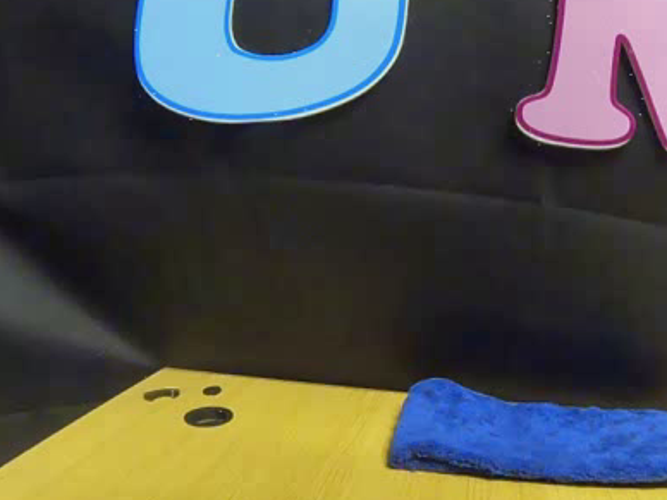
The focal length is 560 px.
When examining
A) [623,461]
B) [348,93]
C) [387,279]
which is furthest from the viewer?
[387,279]

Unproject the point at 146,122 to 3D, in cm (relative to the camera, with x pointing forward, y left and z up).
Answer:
(61.9, 21.9, 17.9)

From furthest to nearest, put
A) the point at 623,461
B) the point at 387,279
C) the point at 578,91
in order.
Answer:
the point at 387,279, the point at 578,91, the point at 623,461

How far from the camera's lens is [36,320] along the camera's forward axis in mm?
726

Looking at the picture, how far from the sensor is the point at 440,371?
652 millimetres

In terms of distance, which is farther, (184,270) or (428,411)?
(184,270)

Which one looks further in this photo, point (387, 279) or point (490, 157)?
point (387, 279)

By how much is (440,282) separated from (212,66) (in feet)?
1.237

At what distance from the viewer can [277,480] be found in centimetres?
47.0

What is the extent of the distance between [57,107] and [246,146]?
0.270 meters

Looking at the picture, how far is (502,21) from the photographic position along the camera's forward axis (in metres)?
0.515

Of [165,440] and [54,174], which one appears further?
[54,174]

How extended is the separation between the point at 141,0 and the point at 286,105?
0.244m

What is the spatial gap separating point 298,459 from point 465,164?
38.1 centimetres

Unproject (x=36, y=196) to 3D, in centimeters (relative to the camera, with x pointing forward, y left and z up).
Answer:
(67.5, 39.6, 10.5)

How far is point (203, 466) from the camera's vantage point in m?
0.493

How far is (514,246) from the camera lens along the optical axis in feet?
1.904

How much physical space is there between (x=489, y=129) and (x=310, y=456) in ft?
1.374

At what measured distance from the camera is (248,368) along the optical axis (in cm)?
73.4

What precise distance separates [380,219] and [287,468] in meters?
0.311

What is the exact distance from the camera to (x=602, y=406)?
0.602 meters

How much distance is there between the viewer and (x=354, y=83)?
0.564 metres

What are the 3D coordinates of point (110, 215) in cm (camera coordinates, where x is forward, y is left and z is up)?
(67.6, 28.3, 6.3)
